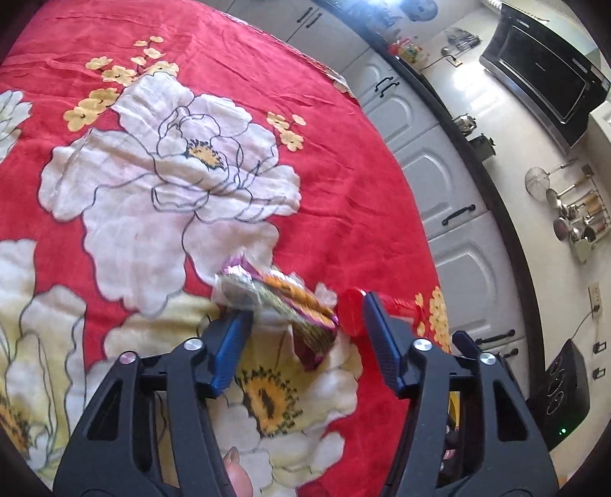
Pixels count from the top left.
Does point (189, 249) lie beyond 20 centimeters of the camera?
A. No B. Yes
A. No
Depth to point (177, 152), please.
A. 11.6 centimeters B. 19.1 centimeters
A. 11.6 centimeters
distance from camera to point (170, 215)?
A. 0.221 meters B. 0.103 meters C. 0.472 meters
B. 0.103 meters
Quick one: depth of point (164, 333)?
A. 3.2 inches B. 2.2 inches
A. 3.2 inches
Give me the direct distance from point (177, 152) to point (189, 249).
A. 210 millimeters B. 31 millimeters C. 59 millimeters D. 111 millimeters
C. 59 millimeters
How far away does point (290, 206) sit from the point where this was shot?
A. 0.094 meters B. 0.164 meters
B. 0.164 meters
